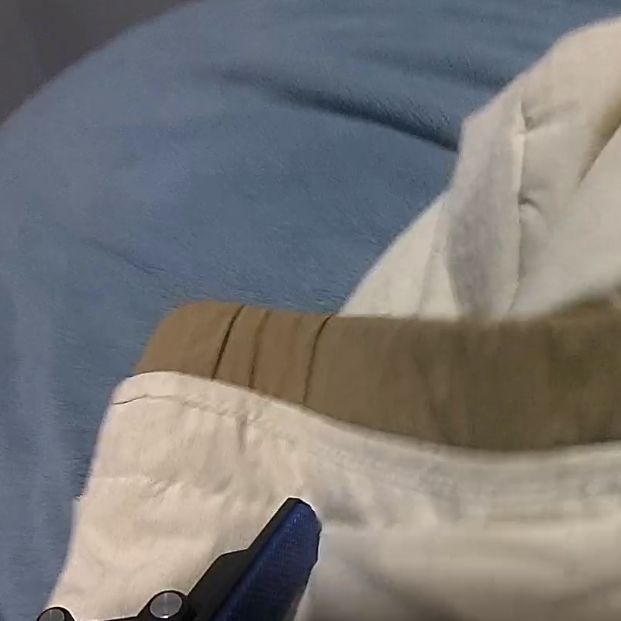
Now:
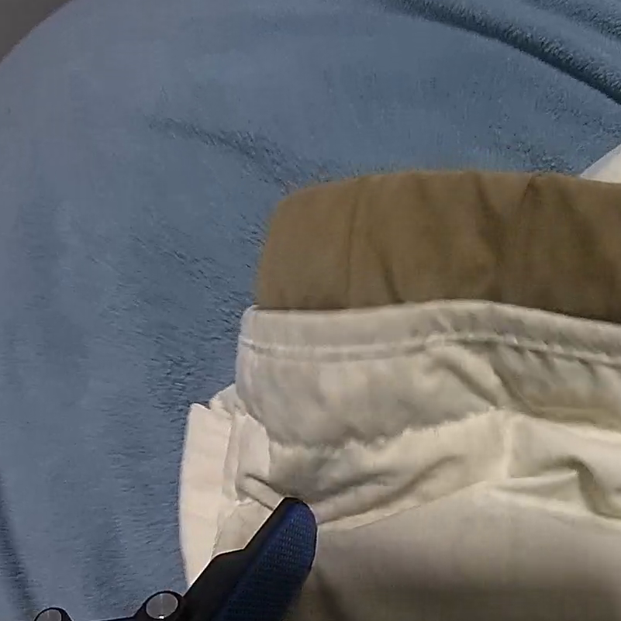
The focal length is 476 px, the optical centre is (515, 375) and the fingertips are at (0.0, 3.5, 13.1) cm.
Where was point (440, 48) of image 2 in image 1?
[309, 136]
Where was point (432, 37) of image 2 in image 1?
[303, 126]
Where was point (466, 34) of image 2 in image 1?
[332, 117]
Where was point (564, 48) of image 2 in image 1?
[420, 114]
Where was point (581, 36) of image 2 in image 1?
[440, 96]
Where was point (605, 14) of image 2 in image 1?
[476, 63]
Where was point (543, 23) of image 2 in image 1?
[404, 91]
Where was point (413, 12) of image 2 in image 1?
[292, 102]
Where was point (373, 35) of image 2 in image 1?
[253, 133]
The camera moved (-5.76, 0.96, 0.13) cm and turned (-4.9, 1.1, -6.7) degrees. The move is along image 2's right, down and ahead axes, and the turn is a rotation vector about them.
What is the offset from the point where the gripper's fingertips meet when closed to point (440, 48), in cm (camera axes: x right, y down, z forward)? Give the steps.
Match in image 1: (309, 136)
Lens distortion: too large to triangulate
Estimated depth ≈ 19.3 cm
Right of the camera ≈ -3.7 cm
Down from the camera ≈ -16.2 cm
Offset = (right, down, depth) - fingertips = (-3.7, -16.2, 19.3) - (0.0, 3.5, 13.1) = (-3.7, -19.7, 6.2) cm
Would the fingertips close on that exact spot? no
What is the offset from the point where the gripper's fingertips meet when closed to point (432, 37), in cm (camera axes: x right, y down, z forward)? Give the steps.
Match in image 1: (303, 126)
Lens distortion: too large to triangulate
Estimated depth ≈ 19.7 cm
Right of the camera ≈ -4.3 cm
Down from the camera ≈ -17.4 cm
Offset = (right, down, depth) - fingertips = (-4.3, -17.4, 19.7) - (0.0, 3.5, 13.1) = (-4.3, -20.9, 6.6) cm
Would the fingertips close on that exact spot? no
